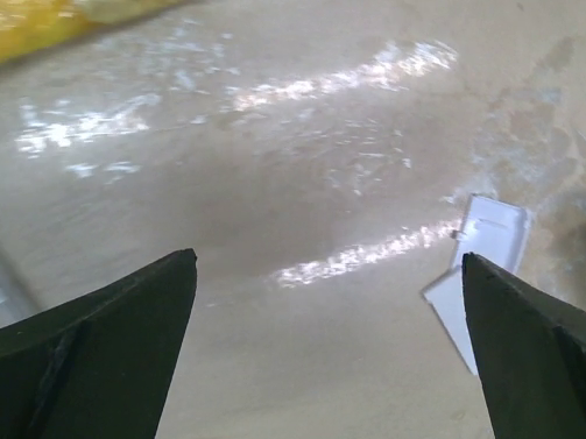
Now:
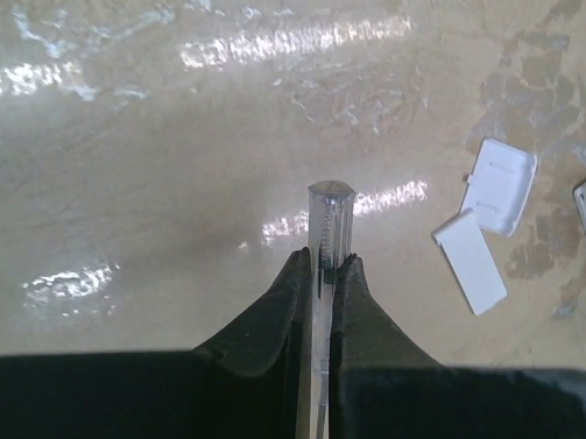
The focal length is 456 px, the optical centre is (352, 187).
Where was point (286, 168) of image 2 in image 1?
[268, 231]
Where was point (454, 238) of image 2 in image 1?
[445, 295]
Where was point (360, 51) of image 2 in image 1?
[339, 118]
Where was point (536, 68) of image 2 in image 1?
[526, 122]
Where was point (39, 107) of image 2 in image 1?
[40, 185]
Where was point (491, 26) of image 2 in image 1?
[473, 84]
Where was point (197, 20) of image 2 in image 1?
[182, 100]
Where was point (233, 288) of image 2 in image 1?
[220, 347]
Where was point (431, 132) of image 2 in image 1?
[416, 191]
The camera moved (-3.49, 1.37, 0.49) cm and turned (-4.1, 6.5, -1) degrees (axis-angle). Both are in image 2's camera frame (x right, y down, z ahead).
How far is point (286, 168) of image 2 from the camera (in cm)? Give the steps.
In image 1: (268, 231)
Lens distortion: small
Corrected for the turn = (268, 231) rotated by (4.1, -6.5, 1) degrees = (213, 197)
Disparity in x = 213 - 286 = -73 px
Pixels from centre = 213 - 352 = -139 px
Depth = (focal length * move right - pixels from centre * move ahead) / disparity = (456 * (-3.49) - (-139) * 0.49) / (-73) = (-1591.44 - (-68.11)) / (-73) = -1523.33 / (-73) = 20.9 cm
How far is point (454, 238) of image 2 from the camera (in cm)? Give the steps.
In image 1: (445, 295)
Lens distortion: small
Corrected for the turn = (445, 295) rotated by (4.1, -6.5, 1) degrees = (390, 261)
Disparity in x = 390 - 454 = -64 px
Pixels from centre = 390 - 352 = 38 px
Depth = (focal length * move right - pixels from centre * move ahead) / disparity = (456 * (-3.49) - 38 * 0.49) / (-64) = (-1591.44 - 18.62) / (-64) = -1610.06 / (-64) = 25.2 cm
